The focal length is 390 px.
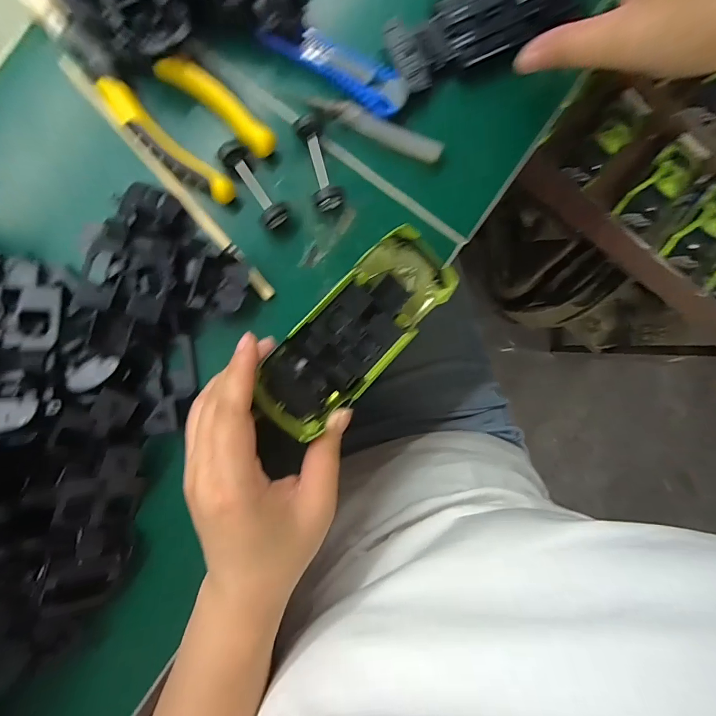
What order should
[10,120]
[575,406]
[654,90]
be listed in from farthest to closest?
[575,406], [654,90], [10,120]

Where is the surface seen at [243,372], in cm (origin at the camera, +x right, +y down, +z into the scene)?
(-5.9, 0.7, 19.6)

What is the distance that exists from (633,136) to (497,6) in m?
0.350

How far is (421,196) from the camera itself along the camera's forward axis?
266 mm

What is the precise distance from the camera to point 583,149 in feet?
1.643

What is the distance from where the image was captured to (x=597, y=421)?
109.6 cm

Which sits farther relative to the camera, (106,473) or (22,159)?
(22,159)

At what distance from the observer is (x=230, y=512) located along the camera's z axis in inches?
7.39

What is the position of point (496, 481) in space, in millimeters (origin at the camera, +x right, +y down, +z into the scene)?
(119, 108, 365)

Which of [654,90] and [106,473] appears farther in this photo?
[654,90]

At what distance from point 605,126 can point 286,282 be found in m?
0.465

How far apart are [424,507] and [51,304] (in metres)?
0.292

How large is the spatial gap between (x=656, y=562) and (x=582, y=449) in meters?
0.957

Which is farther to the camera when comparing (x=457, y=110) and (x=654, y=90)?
(x=654, y=90)

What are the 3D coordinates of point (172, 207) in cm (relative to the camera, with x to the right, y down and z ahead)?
(-11.2, -9.0, 22.4)

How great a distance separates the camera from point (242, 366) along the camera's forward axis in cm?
19.7

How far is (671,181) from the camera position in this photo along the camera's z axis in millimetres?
495

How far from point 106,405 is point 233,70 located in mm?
220

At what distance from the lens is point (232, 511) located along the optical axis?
187 millimetres

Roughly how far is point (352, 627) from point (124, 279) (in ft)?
0.793

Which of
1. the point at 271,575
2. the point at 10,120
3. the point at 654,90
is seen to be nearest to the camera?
the point at 271,575

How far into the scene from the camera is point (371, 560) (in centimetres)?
29.6

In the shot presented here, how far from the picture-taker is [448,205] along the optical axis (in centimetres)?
26.7
